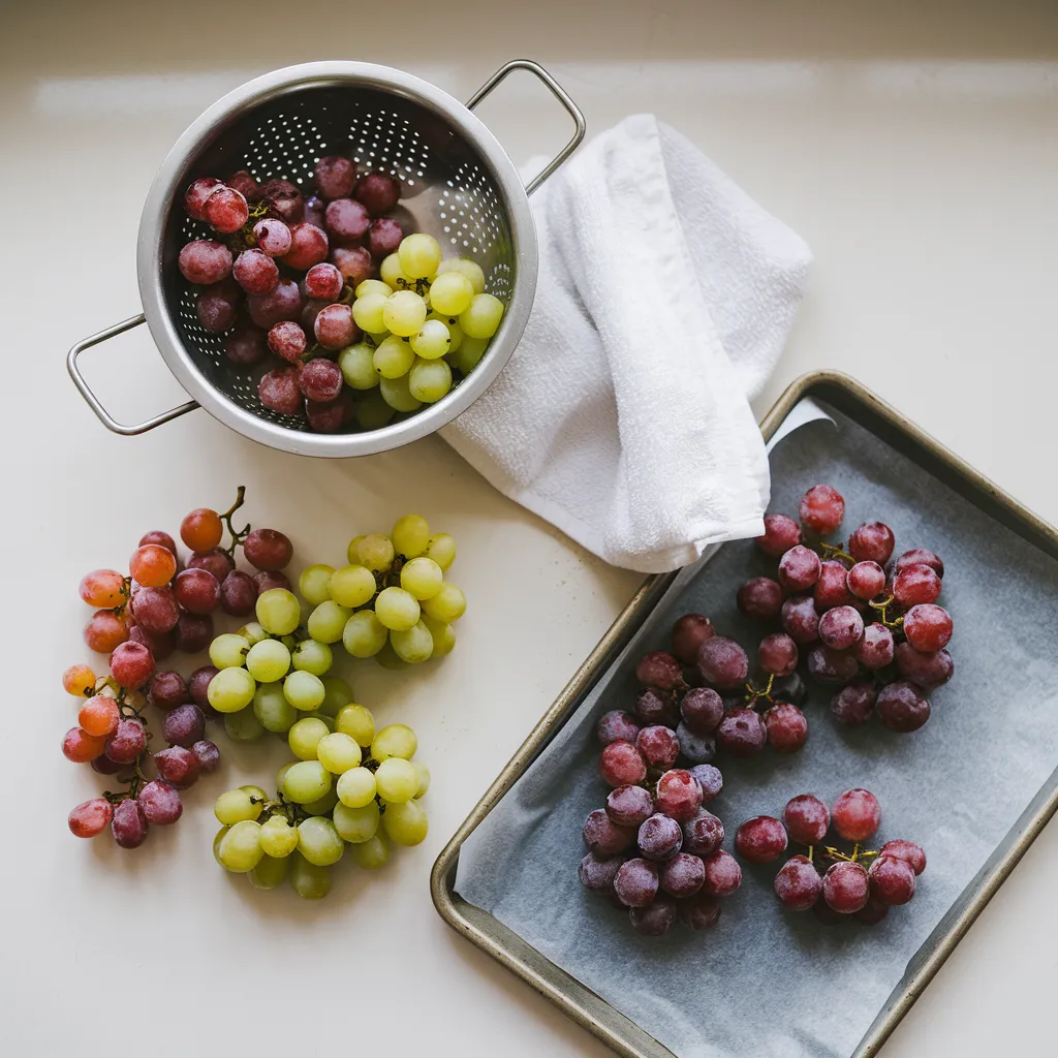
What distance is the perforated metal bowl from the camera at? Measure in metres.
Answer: Roughly 0.800 m.
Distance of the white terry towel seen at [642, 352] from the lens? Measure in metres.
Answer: Roughly 0.798 m.
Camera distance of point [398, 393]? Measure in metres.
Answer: Roughly 0.780 m.
